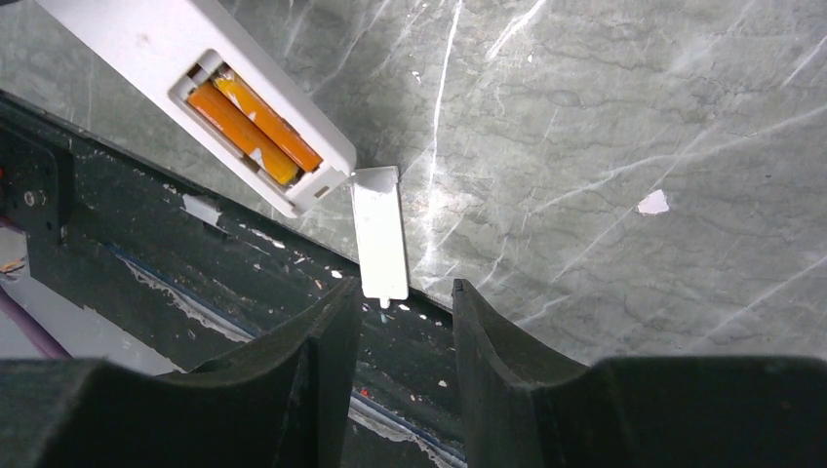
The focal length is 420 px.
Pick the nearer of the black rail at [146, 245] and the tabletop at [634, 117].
tabletop

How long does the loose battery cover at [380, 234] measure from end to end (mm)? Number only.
65

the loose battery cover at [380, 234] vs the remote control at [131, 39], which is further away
loose battery cover

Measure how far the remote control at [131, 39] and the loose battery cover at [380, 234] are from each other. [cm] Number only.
11.5

